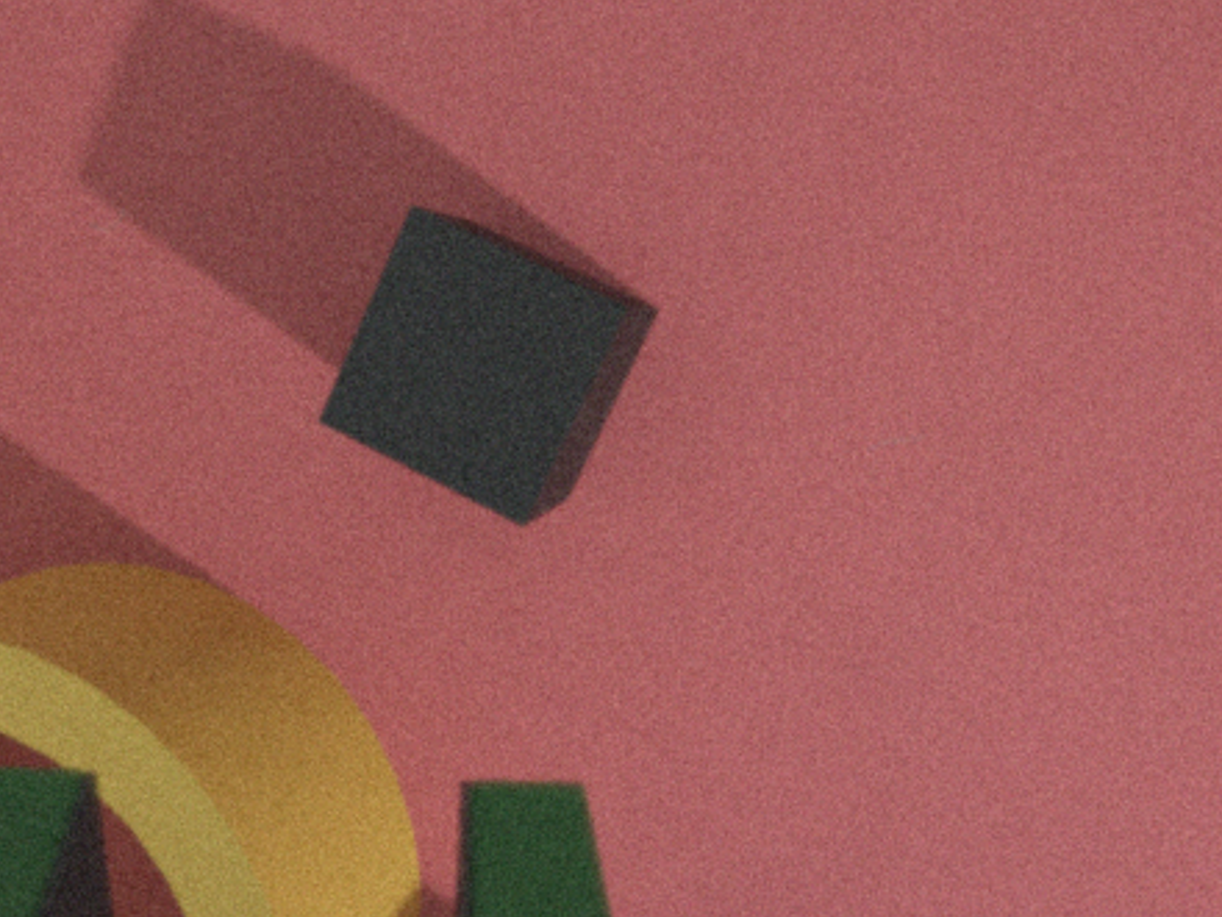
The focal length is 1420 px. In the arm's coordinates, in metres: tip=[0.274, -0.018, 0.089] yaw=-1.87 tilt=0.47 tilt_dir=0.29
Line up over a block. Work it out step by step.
Block: pixel (487, 365)
Where the gripper would land: (569, 608)
Gap right in the picture: about -0.006 m
Gap up in the picture: about 0.035 m
Picture right, in the arm's axes = (cos(yaw), sin(yaw)) = (cos(-1.87), sin(-1.87)) = (-0.295, -0.956)
Picture up, in the arm's axes = (-sin(yaw), cos(yaw)) = (0.956, -0.295)
Move = gap right * picture right + gap up * picture up = -0.006 * (-0.295, -0.956) + 0.035 * (0.956, -0.295) = (0.035, -0.005) m
Target = tip + move = (0.274, -0.018) + (0.035, -0.005) = (0.309, -0.023) m
Length of the move = sqrt(0.035^2 + (-0.005)^2) = 0.035 m
Lined up before moving (within 0.02 m)? 0.035 >= 0.02, so no
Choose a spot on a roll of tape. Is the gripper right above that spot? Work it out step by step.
Roll of tape: pixel (90, 684)
Where the gripper would land: (569, 608)
Gap right in the picture: about -0.048 m
Gap up in the picture: about -0.003 m
Picture right, in the arm's axes = (cos(yaw), sin(yaw)) = (cos(-1.87), sin(-1.87)) = (-0.295, -0.956)
Picture up, in the arm's axes = (-sin(yaw), cos(yaw)) = (0.956, -0.295)
Move = gap right * picture right + gap up * picture up = -0.048 * (-0.295, -0.956) + (-0.003) * (0.956, -0.295) = (0.011, 0.047) m
Target = tip + move = (0.274, -0.018) + (0.011, 0.047) = (0.285, 0.029) m
Length of the move = sqrt(0.011^2 + 0.047^2) = 0.048 m
Lined up (within 0.02 m)? 0.048 >= 0.02, so no
